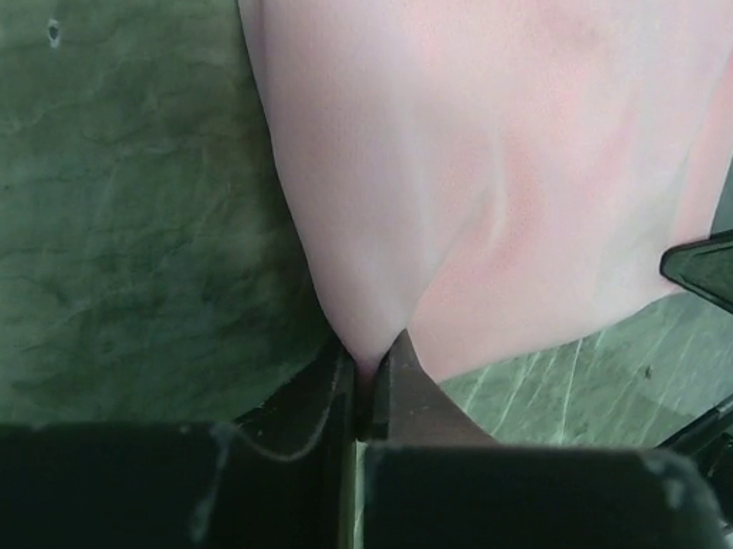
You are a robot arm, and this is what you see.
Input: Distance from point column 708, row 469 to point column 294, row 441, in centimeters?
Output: It comes to 47 cm.
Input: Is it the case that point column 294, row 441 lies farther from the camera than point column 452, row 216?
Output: No
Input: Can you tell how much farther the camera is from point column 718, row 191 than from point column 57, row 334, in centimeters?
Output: By about 15 cm.
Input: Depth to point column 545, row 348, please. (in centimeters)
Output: Estimated at 21 cm.
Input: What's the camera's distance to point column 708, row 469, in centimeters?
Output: Roughly 42 cm from the viewpoint.
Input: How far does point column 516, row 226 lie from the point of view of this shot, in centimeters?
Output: Estimated at 17 cm.
